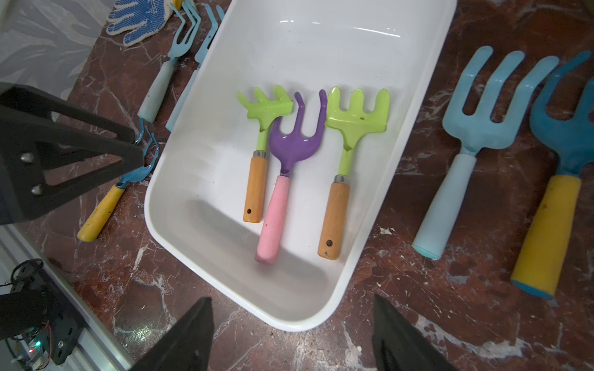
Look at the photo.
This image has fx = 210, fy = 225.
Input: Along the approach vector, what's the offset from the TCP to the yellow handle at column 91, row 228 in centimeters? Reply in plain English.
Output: Around 21.6 cm to go.
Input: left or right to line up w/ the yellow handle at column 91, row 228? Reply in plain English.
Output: I'd say left.
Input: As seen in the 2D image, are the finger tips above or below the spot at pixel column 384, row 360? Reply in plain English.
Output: The finger tips appear above the spot at pixel column 384, row 360 in the 2D image.
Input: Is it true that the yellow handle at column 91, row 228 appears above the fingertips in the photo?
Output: Yes.
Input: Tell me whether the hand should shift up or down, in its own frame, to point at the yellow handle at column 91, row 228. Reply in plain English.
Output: Move down.
